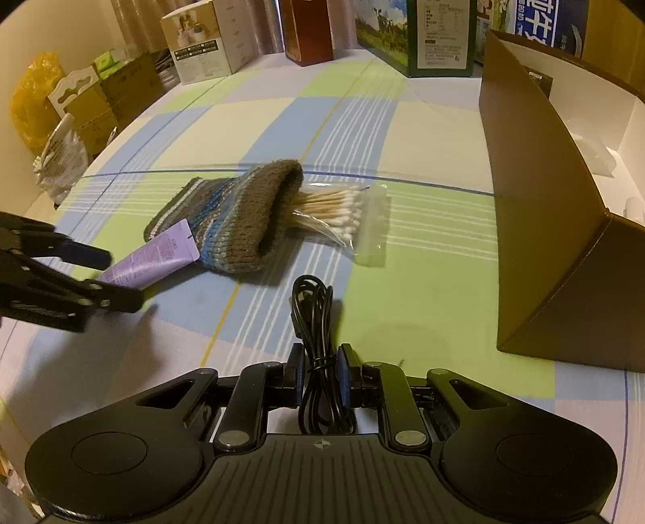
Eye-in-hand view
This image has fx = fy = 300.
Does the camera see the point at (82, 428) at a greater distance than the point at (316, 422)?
no
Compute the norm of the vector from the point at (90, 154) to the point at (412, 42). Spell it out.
one hundred nineteen centimetres
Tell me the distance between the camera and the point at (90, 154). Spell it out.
eighty-six centimetres
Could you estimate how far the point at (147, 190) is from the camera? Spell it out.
thirty centimetres
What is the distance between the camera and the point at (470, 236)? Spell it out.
twenty-one centimetres
